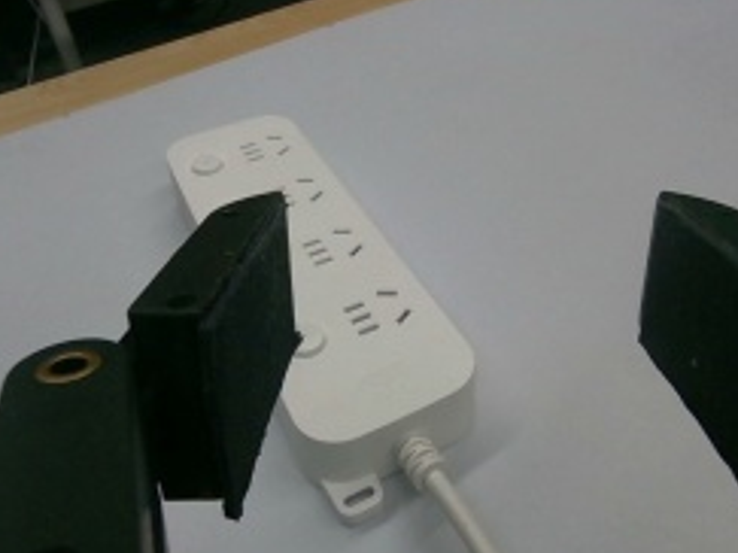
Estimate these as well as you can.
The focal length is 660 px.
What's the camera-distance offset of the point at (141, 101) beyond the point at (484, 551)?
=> Subtracting the depth of the point at (484, 551) from that of the point at (141, 101) gives 25.8 cm.
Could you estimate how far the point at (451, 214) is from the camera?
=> The camera's distance to the point at (451, 214) comes out to 34.0 cm.
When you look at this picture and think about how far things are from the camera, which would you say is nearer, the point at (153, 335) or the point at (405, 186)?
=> Of the point at (405, 186) and the point at (153, 335), the one nearer the lens is the point at (153, 335).
